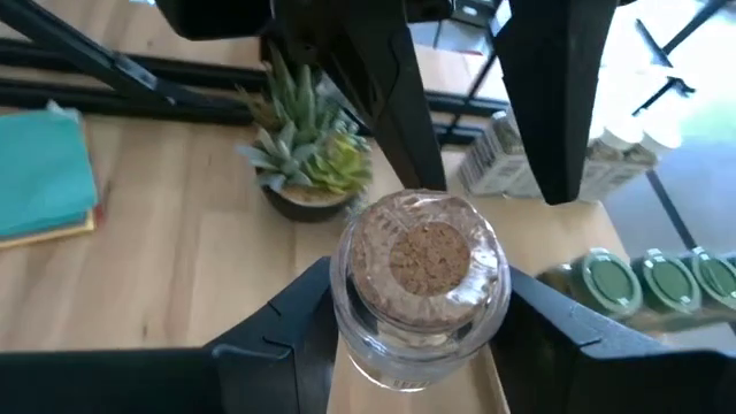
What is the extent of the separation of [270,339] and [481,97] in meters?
0.516

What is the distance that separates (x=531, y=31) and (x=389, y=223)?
0.278ft

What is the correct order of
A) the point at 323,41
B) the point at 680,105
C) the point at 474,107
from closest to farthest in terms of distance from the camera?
1. the point at 323,41
2. the point at 474,107
3. the point at 680,105

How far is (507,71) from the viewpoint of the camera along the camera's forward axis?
0.132 meters

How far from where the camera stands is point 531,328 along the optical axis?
0.237ft

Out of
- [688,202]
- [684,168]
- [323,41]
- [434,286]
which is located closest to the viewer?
[434,286]

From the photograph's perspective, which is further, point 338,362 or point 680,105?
point 680,105

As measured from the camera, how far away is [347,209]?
0.378 m

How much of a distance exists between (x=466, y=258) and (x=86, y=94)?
43.2 cm

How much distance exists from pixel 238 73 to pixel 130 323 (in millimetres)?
279

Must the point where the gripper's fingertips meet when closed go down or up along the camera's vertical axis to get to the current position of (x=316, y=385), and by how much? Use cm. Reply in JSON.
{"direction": "down", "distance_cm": 1.8}

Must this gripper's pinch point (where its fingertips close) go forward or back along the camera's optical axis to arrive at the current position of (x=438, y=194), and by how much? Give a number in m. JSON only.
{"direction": "back", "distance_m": 0.026}

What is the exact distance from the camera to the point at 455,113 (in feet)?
1.633

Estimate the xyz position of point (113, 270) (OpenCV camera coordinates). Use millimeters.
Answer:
(-217, 52, 306)

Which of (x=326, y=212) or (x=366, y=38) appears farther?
(x=326, y=212)

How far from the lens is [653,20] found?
2603 millimetres

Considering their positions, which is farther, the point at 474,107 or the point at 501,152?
the point at 474,107

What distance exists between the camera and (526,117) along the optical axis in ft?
0.401

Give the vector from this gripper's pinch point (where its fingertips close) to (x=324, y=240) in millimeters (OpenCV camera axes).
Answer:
(-59, 14, 258)

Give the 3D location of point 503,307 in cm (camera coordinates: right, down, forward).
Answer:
(2.5, 1.9, 7.3)

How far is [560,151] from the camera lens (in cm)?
10.7

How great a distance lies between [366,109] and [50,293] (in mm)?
319

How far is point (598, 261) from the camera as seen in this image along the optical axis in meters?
0.244

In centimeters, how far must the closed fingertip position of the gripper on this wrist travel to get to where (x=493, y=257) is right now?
3.7

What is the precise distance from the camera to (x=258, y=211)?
1.198 feet

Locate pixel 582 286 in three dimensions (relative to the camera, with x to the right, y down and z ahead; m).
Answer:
(0.134, 0.051, 0.238)

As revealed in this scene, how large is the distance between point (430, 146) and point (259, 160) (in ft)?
0.714
